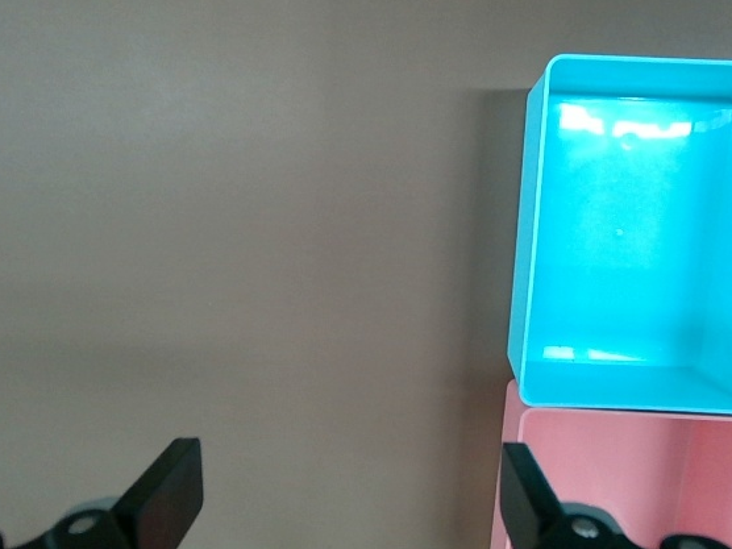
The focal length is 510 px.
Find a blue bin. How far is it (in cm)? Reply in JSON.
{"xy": [658, 220], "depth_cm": 55.7}
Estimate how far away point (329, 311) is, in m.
0.578
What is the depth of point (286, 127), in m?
0.547
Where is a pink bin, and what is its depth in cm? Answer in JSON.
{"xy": [668, 473], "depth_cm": 60.0}
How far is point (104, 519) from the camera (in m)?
0.111
